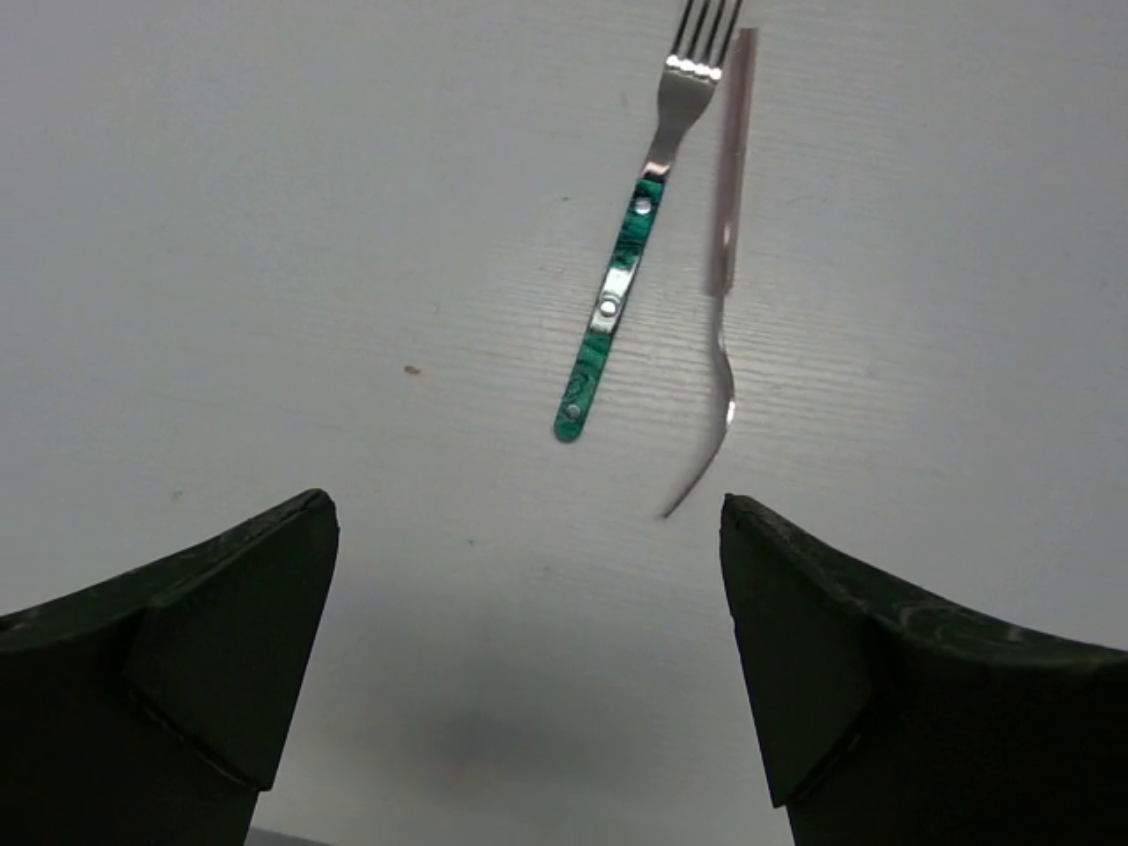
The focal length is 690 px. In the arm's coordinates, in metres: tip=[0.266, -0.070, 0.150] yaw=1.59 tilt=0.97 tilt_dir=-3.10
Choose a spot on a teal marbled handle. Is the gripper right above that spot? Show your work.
Teal marbled handle: at (640, 215)
Spot straight below the gripper: (552, 498)
Error right in the picture ≈ 0.038 m
Error up in the picture ≈ 0.118 m
Picture right, in the arm's axes = (cos(yaw), sin(yaw)) = (cos(1.59), sin(1.59)) = (-0.019, 1.000)
Picture up, in the arm's axes = (-sin(yaw), cos(yaw)) = (-1.000, -0.019)
Move = error right × picture right + error up × picture up = 0.038 × (-0.019, 1.000) + 0.118 × (-1.000, -0.019) = (-0.119, 0.036) m
New position = tip + move = (0.266, -0.070) + (-0.119, 0.036) = (0.147, -0.034) m
Distance to move = √((-0.119)² + 0.036²) = 0.124 m
Lined up (within 0.02 m)? 0.124 ≥ 0.02, so no
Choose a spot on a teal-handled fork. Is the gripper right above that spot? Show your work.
Teal-handled fork: at (691, 71)
Spot straight below the gripper: (552, 498)
Error right in the picture ≈ 0.063 m
Error up in the picture ≈ 0.187 m
Picture right, in the arm's axes = (cos(yaw), sin(yaw)) = (cos(1.59), sin(1.59)) = (-0.019, 1.000)
Picture up, in the arm's axes = (-sin(yaw), cos(yaw)) = (-1.000, -0.019)
Move = error right × picture right + error up × picture up = 0.063 × (-0.019, 1.000) + 0.187 × (-1.000, -0.019) = (-0.188, 0.059) m
New position = tip + move = (0.266, -0.070) + (-0.188, 0.059) = (0.078, -0.011) m
Distance to move = √((-0.188)² + 0.059²) = 0.197 m
Lined up (within 0.02 m)? 0.197 ≥ 0.02, so no
